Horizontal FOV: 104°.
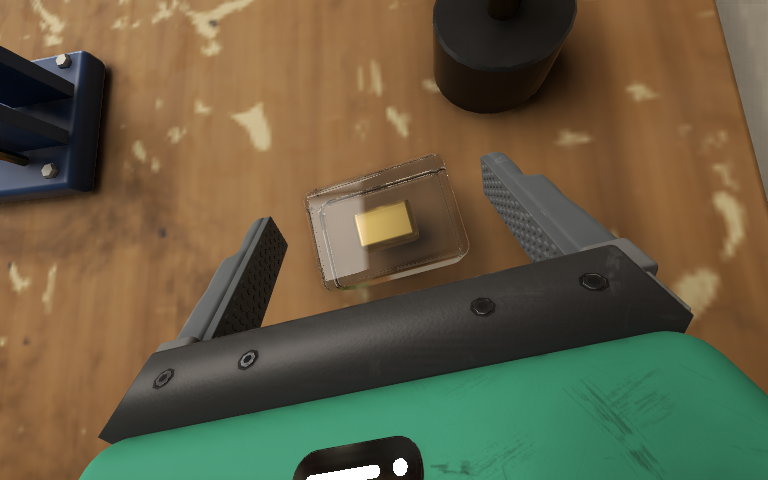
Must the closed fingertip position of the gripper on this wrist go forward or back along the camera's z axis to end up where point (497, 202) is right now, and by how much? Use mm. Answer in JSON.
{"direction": "back", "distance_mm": 23}

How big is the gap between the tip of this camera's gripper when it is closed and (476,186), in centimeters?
6.7

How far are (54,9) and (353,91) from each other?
293 mm

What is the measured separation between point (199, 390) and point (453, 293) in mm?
56

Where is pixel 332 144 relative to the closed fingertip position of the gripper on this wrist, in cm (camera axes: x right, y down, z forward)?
(-3.1, -4.5, 4.9)

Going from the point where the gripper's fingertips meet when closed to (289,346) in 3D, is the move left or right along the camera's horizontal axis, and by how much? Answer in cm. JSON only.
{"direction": "left", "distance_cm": 1.7}

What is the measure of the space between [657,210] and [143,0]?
399 millimetres

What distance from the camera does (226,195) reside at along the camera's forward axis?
0.683 ft

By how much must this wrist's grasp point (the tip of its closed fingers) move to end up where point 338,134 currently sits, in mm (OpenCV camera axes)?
(-27, -52, 49)

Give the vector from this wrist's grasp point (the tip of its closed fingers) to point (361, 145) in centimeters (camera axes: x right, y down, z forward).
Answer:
(-1.1, -4.4, 4.5)

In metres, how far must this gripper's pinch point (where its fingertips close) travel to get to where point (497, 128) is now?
0.094

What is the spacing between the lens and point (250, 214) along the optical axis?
0.203 meters

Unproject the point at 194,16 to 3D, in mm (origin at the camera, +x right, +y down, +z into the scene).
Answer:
(-149, -175, 237)

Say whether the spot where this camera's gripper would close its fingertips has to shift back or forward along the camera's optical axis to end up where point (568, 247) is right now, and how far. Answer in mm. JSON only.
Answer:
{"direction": "back", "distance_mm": 70}

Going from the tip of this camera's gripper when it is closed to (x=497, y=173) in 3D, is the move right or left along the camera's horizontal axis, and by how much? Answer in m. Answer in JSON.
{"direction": "right", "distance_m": 0.050}

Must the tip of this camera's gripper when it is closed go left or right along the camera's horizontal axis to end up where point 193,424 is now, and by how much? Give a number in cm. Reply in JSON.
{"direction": "left", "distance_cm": 3.3}

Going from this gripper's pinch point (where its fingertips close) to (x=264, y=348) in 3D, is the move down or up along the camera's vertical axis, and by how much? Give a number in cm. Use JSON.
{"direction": "down", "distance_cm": 4.2}

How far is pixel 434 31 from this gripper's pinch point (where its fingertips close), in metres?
0.097

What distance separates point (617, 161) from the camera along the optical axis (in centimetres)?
17.0

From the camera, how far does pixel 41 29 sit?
0.864 ft
